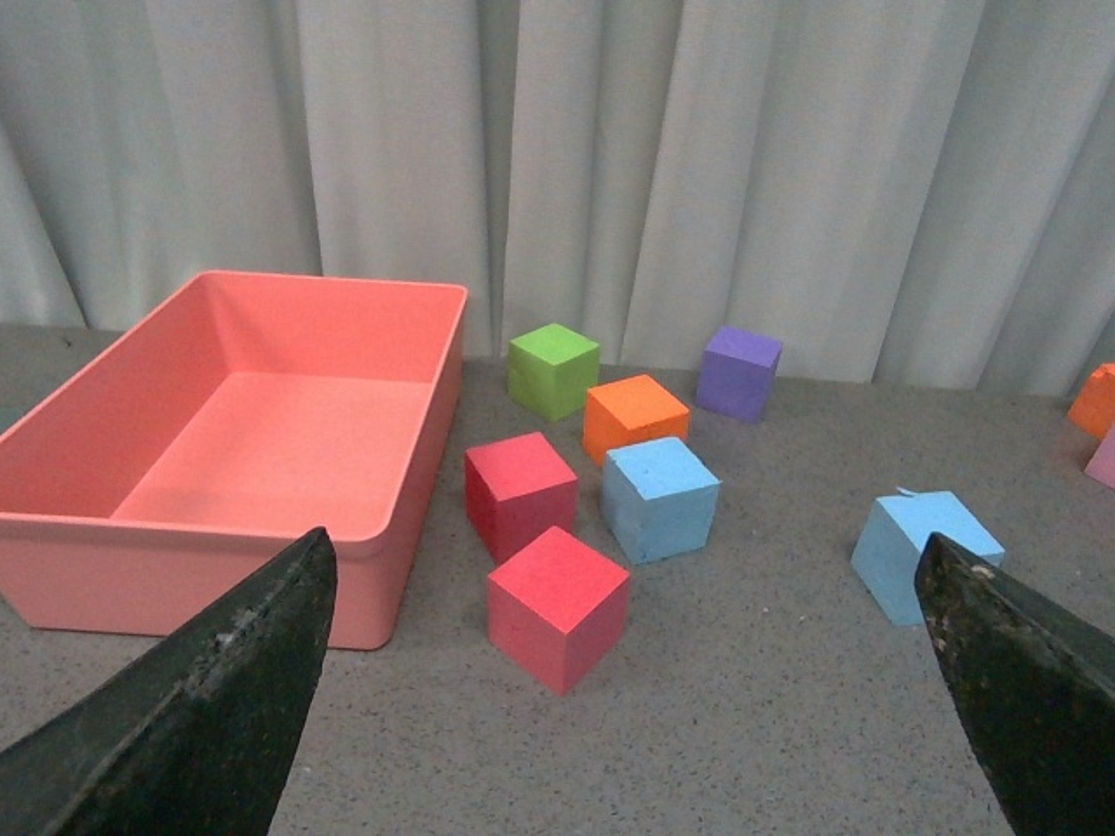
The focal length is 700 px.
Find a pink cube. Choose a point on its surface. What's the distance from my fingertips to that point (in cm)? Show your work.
Where the fingertips would meet: at (626, 554), depth: about 10.2 cm
Pink cube: at (560, 593), depth: about 38.8 cm
Forward = object depth - fingertip depth = 38.8 - 10.2 = 28.6 cm
Right of the fingertips: about -0.8 cm
Down from the fingertips: about 7.3 cm
Total distance = sqrt(forward^2 + right^2 + down^2) = sqrt(28.6^2 + (-0.8)^2 + 7.3^2) = 29.5 cm
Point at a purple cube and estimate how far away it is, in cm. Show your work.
Pixel: (741, 357)
Edges: (727, 412), (748, 331)
Apparent size = sqrt((748 - 727)^2 + (412 - 331)^2) = 84 px
True size: about 7.9 cm
Distance = focal length * true size / apparent size = 700 * 7.9 / 84 = 65.8 cm
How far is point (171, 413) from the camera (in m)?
0.571
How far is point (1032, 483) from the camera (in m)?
0.602
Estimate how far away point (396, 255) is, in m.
0.678
